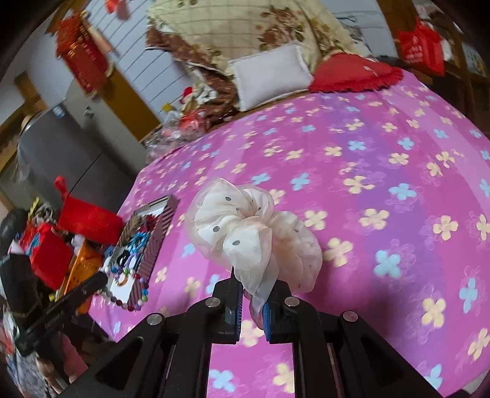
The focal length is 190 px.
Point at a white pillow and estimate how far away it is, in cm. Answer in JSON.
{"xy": [266, 76], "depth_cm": 75.4}
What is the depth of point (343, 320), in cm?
6.4
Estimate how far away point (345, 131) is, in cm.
35.9
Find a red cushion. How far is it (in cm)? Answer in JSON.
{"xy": [344, 72], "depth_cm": 46.5}
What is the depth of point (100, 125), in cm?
123.8
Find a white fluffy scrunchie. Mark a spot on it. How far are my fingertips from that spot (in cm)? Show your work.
Where the fingertips would meet: pixel (248, 269), depth ≈ 12.9 cm
White fluffy scrunchie: pixel (233, 224), depth ≈ 11.9 cm
Ahead = object depth - fingertip depth = 11.9 - 12.9 = -1.0 cm
Right of the fingertips ≈ -0.9 cm
Down from the fingertips ≈ -3.2 cm
Total distance = √(ahead² + right² + down²) = √((-1.0)² + (-0.9)² + (-3.2)²) = 3.5 cm
